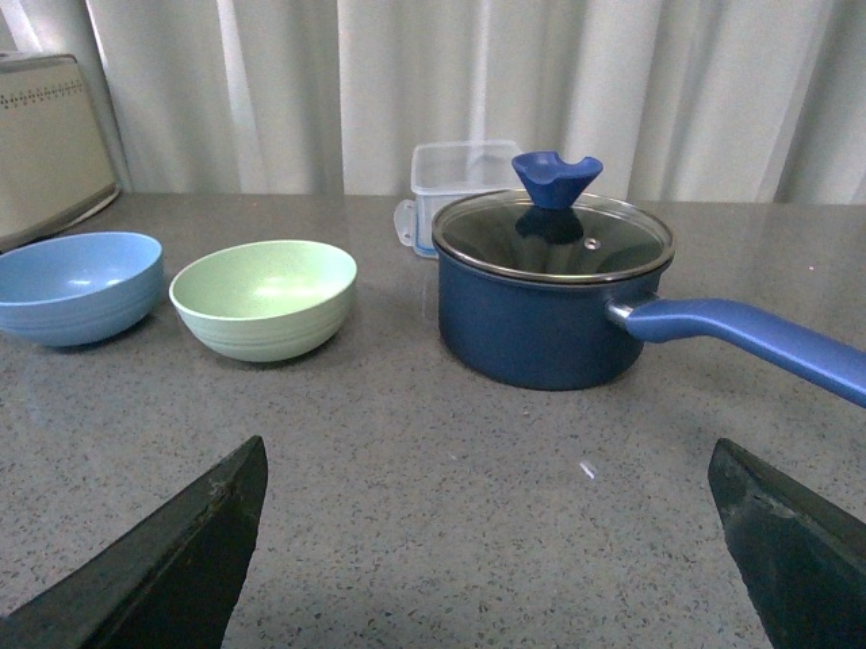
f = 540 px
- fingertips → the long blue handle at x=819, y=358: 215 mm
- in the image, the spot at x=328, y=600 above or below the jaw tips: below
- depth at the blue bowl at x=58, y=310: 373 mm
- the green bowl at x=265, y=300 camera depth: 454 mm
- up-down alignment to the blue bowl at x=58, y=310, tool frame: down: 105 mm
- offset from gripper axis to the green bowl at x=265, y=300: left: 151 mm, down: 136 mm
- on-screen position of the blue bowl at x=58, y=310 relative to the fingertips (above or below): above
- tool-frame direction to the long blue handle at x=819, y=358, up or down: down
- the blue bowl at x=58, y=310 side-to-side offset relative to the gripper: left: 271 mm
